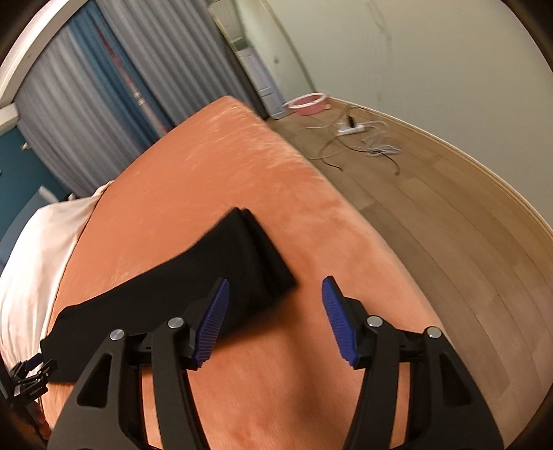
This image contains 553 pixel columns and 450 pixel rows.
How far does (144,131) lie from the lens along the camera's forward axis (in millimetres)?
1522

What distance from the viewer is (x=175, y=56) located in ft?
3.888

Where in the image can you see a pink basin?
[307, 102]

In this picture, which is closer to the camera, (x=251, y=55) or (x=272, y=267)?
(x=272, y=267)

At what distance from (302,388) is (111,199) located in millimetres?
1117

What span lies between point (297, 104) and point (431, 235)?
1.636 m

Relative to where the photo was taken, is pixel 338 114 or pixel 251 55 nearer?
pixel 338 114

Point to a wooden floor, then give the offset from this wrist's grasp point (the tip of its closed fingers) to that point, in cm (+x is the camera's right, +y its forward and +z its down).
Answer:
[449, 207], offset (65.1, 46.8, -10.3)

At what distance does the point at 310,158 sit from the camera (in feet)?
3.830

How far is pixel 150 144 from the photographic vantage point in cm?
161.5

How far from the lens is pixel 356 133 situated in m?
1.121

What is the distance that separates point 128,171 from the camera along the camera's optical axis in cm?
107.5

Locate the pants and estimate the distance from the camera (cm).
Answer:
(207, 280), 17.9 cm

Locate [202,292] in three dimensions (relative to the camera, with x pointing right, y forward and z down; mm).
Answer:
(-65, 174, 59)

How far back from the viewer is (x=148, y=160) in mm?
900

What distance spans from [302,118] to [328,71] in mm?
477

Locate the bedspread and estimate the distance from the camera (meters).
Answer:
(276, 380), 0.113 meters

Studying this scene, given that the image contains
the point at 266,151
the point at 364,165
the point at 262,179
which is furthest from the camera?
the point at 364,165

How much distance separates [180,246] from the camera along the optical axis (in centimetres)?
27.1

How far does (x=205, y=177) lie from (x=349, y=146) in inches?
37.52

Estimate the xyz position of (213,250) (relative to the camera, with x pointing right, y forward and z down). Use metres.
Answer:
(-0.060, 0.198, 0.024)
